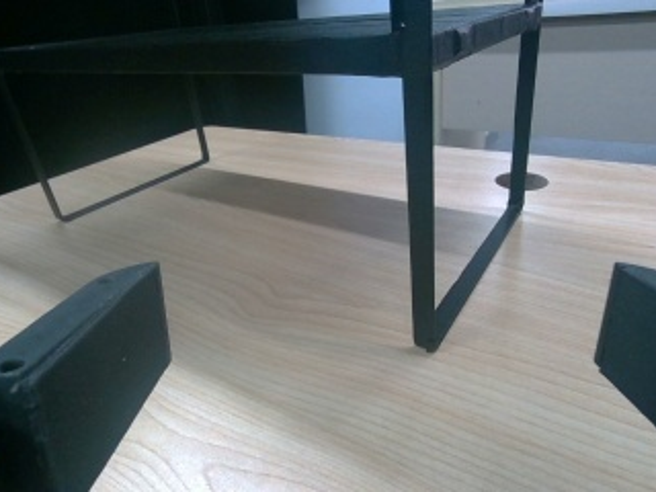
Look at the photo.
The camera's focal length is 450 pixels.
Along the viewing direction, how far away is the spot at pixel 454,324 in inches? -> About 10.9 inches from the camera.
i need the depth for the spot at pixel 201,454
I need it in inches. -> About 8.3 inches.
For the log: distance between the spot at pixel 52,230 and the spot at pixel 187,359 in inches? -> About 10.8 inches, straight-line.
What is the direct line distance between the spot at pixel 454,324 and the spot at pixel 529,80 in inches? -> Around 8.2 inches.
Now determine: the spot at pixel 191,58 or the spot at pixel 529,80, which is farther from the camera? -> I'd go with the spot at pixel 529,80.
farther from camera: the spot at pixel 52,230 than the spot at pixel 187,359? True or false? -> true
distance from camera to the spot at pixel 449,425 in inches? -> Around 8.3 inches.
